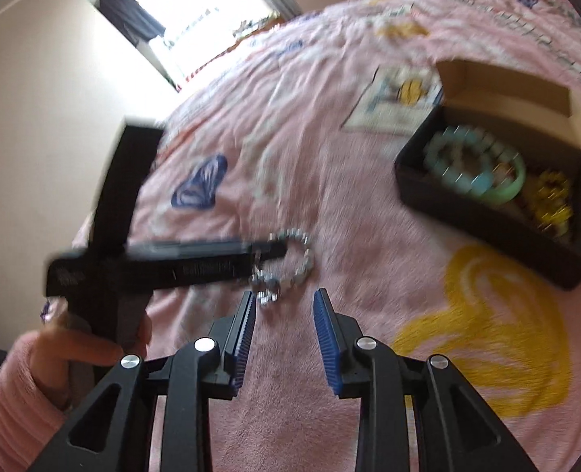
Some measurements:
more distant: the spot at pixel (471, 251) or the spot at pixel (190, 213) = spot at pixel (190, 213)
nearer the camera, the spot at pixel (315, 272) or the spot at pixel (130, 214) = spot at pixel (130, 214)
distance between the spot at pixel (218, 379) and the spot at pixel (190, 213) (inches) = 11
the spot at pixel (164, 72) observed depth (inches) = 88
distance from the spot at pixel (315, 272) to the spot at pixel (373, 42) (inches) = 18
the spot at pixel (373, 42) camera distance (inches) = 14
